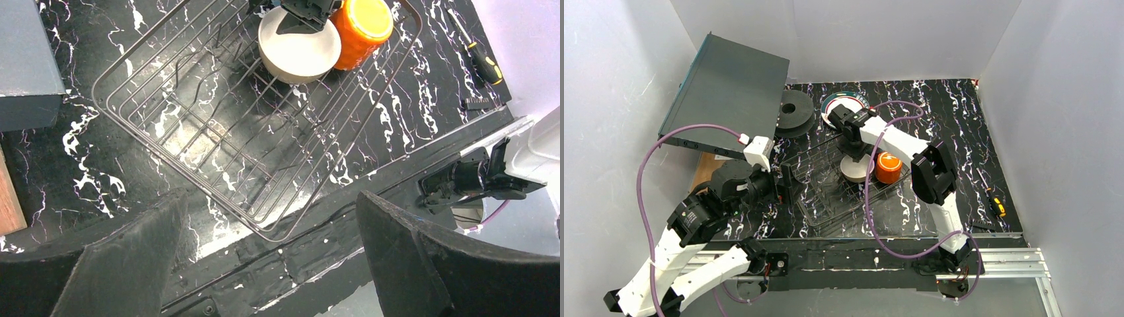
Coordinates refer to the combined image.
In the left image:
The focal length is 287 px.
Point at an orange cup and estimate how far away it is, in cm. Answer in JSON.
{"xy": [360, 30], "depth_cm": 38.9}
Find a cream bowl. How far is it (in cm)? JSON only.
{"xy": [300, 49], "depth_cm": 37.8}
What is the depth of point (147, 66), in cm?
39.5
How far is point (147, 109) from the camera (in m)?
0.388
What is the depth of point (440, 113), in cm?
57.4
